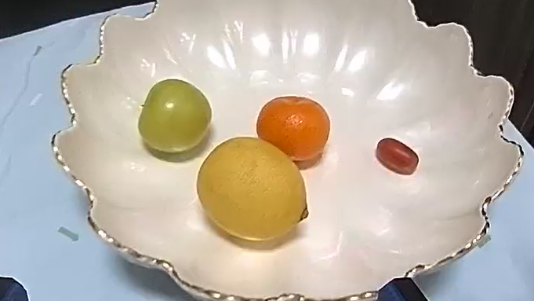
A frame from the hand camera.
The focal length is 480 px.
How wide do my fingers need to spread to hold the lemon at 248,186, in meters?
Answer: 0.060 meters
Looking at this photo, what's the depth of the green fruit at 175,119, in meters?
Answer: 0.300 meters
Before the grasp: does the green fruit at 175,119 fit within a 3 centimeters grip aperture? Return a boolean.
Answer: false
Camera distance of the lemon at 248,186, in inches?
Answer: 9.8 inches
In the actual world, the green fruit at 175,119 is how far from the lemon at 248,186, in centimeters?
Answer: 7.5 centimeters
